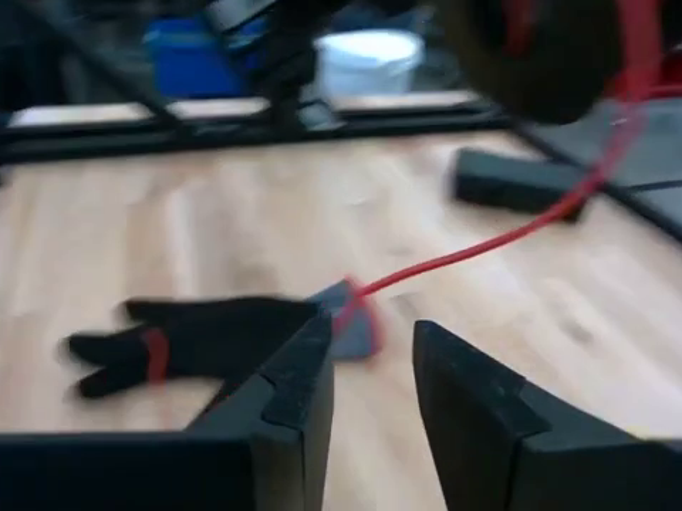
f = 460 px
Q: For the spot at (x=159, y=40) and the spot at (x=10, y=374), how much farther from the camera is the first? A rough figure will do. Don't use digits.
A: one thousand five hundred eleven millimetres
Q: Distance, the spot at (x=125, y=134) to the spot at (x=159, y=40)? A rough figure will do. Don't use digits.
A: one thousand four hundred eighty millimetres
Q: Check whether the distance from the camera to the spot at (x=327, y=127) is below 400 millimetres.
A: nope
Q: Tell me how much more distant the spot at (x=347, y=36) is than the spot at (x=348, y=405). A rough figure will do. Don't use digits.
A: one thousand five hundred thirty-three millimetres
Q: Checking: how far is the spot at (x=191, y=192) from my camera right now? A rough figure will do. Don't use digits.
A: five hundred twenty-five millimetres
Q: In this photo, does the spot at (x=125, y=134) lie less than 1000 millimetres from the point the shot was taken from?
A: yep
